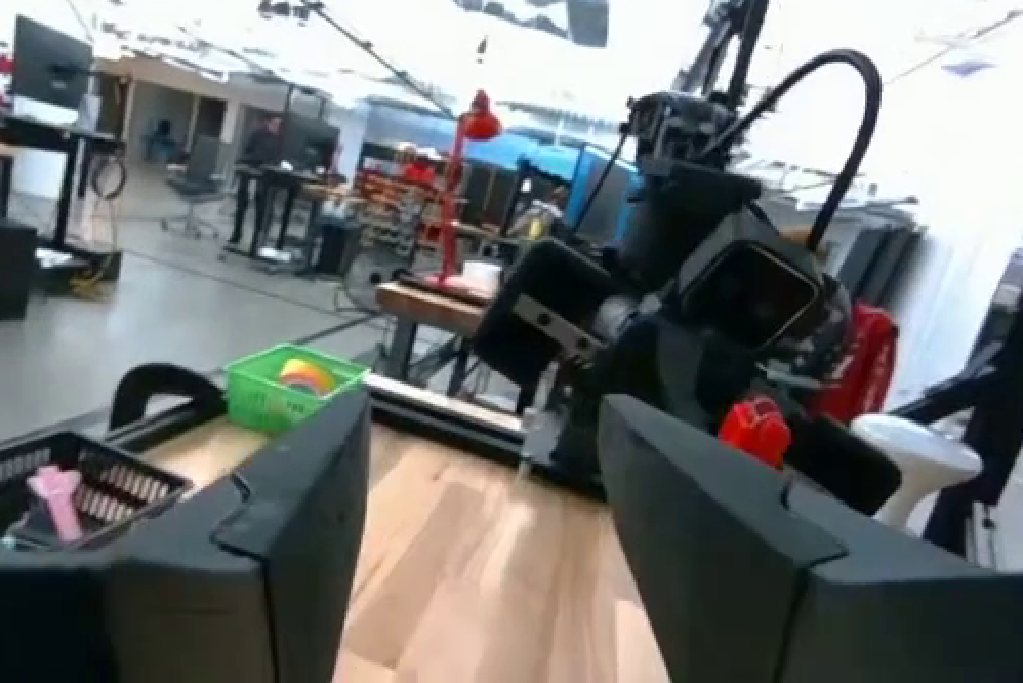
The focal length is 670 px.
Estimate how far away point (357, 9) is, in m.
4.85
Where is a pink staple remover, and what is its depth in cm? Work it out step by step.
Position in the image: (56, 480)
Opposite edges: (45, 466), (79, 523)
Span in the image = √((79 - 45)² + (523 - 466)²) = 66 px
True span ≈ 4.3 cm
Depth = focal length × true span / span in the image = 670 × 4.3 / 66 = 43.7 cm
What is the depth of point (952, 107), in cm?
362.1
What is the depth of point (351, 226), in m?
4.57
